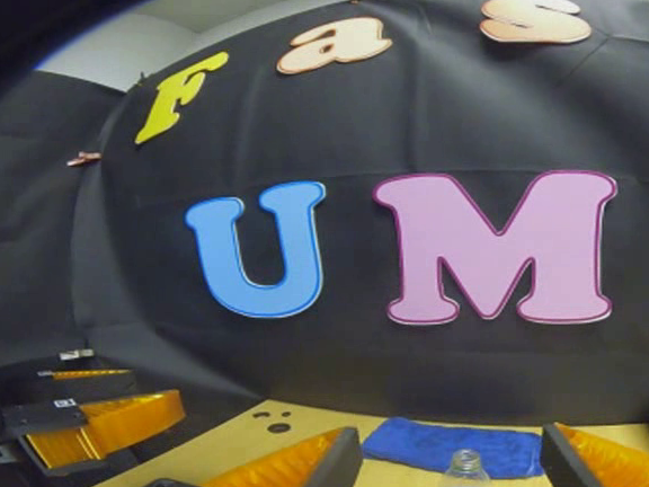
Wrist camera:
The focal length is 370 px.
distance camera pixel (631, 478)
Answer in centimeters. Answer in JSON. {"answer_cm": 5.8}
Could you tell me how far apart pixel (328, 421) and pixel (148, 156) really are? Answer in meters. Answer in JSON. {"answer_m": 0.959}
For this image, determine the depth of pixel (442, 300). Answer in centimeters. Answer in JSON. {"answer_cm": 70.0}
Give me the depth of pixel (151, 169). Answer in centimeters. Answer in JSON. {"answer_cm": 96.1}
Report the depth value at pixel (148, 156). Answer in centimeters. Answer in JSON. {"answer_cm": 97.0}
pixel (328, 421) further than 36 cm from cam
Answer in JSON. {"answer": true}
